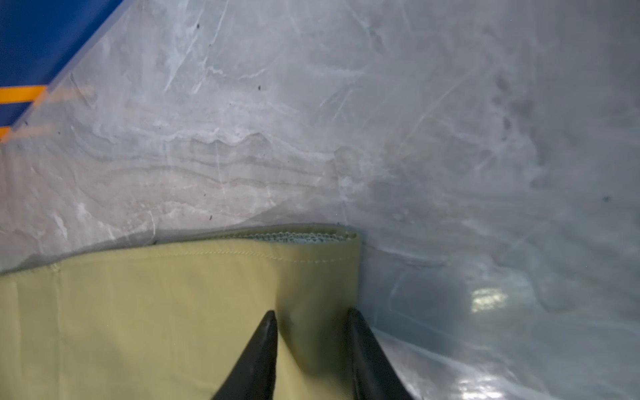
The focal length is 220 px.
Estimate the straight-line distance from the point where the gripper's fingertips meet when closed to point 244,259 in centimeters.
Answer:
4.4

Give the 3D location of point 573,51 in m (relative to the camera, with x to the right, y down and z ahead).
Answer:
(0.085, -0.044, 0.073)

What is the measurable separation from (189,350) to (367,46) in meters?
0.172

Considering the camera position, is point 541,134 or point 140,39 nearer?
point 541,134

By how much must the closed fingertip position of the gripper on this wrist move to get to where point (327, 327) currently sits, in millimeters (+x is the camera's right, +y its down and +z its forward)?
(5, 0, -3)

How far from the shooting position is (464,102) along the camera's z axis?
0.084m

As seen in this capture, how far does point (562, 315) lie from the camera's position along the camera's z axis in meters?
0.075

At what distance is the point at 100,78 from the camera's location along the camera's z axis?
0.160 meters

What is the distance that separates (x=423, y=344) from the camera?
90 mm

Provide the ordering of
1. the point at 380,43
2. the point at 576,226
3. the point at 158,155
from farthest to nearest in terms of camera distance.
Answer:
1. the point at 158,155
2. the point at 380,43
3. the point at 576,226

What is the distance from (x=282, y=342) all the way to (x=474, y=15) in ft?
0.465

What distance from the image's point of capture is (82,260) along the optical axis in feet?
0.547

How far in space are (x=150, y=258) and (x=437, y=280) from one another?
15.8 centimetres

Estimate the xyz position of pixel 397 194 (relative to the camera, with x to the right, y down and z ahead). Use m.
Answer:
(0.035, 0.000, 0.092)

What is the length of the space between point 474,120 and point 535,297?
0.201 feet

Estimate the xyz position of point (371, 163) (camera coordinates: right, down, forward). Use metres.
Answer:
(0.025, -0.013, 0.096)

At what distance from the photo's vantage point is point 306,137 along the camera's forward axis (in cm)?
10.6

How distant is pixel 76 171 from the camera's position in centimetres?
17.1

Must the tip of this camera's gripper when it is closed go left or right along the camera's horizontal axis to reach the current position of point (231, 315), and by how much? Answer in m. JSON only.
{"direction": "left", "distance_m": 0.043}

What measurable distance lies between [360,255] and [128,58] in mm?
188

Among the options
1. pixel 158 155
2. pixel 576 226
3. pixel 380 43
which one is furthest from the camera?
pixel 158 155

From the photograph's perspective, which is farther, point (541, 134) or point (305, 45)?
point (305, 45)

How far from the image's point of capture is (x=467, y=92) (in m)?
0.083

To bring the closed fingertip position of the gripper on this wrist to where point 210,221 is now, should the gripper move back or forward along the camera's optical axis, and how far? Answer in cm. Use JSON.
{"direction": "forward", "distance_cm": 3.1}

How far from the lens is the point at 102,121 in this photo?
0.160 m

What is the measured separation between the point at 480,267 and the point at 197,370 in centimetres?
14.9
